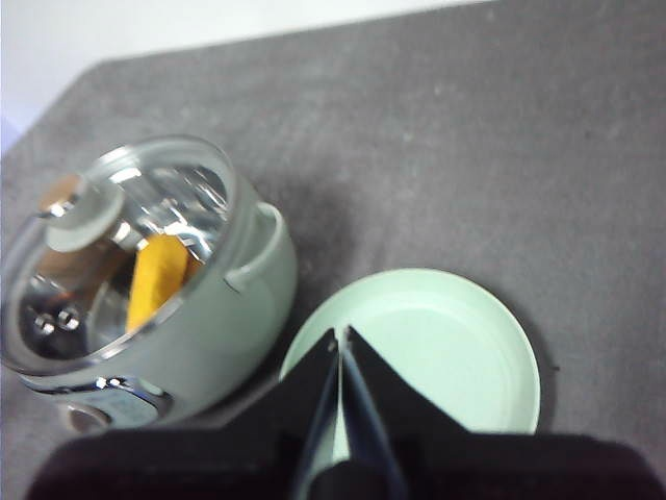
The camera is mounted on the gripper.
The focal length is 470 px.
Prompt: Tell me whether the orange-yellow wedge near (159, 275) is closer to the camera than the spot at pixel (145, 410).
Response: no

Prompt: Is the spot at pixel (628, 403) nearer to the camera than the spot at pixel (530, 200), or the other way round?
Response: the spot at pixel (628, 403)

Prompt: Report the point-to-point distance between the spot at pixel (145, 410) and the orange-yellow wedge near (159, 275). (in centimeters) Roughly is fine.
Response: The distance is about 13 cm.

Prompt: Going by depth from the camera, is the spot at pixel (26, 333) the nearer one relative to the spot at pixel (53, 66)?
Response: yes

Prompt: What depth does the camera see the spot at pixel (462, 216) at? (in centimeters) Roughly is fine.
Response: I'd say 45 cm.

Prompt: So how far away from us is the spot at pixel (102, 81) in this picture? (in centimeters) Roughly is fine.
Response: Roughly 96 cm.

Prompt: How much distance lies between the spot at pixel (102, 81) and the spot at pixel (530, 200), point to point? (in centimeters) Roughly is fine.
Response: About 90 cm apart.

